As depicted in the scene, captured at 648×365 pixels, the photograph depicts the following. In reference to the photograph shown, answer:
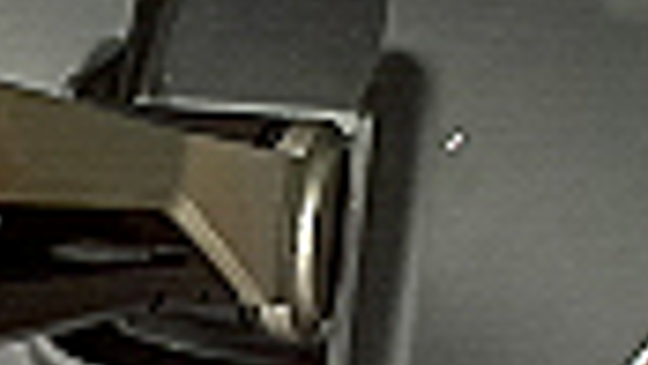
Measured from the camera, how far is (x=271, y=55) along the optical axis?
47.1cm

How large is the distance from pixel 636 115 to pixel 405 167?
0.431 ft

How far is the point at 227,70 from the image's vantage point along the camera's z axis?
480 mm

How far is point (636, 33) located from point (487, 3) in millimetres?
86

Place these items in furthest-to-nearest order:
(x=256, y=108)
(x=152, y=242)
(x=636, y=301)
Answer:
(x=256, y=108)
(x=636, y=301)
(x=152, y=242)

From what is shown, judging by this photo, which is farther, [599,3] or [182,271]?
[599,3]

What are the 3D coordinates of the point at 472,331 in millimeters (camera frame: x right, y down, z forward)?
(81, 81, 374)

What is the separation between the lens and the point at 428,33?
413 millimetres

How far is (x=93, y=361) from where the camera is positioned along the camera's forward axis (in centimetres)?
42.6

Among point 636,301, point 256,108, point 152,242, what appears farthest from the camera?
point 256,108

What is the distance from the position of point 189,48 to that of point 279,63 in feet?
0.25

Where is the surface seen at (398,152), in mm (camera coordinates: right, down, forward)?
(44, -18, 395)

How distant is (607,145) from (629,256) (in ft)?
0.20

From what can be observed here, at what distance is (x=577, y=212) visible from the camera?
1.227 feet

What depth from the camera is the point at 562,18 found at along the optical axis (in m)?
0.40

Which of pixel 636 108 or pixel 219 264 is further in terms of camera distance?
pixel 636 108

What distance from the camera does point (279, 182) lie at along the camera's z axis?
0.31 meters

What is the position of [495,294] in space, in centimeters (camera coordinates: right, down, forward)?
(9.4, 6.1, 37.5)

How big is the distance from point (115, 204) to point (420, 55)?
0.791ft

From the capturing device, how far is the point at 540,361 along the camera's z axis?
14.31 inches

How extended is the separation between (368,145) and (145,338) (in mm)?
215

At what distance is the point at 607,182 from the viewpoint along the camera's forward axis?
0.37 m

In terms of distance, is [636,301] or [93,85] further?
[93,85]
